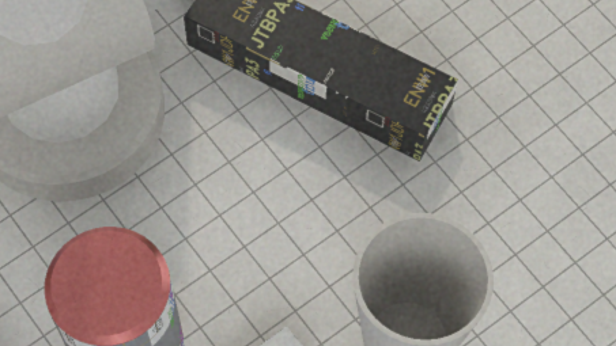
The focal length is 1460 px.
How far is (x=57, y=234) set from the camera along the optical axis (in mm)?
900

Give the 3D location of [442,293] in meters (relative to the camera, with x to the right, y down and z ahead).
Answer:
(0.078, 0.070, 0.850)

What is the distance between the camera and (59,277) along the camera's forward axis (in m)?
0.760

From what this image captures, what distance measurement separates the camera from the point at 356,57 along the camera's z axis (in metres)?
0.908

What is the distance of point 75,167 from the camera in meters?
0.880

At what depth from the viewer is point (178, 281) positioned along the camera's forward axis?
888 mm

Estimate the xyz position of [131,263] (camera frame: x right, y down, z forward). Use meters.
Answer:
(-0.093, 0.048, 0.763)

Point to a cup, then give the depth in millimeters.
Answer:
[419,293], 867 millimeters

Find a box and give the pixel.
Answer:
[320,61]

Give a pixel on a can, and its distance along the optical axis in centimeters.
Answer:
(116, 312), 75.2 centimeters

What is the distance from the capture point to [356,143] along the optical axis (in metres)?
0.927

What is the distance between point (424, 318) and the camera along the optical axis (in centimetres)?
87.7

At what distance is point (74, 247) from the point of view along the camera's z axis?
0.766 meters
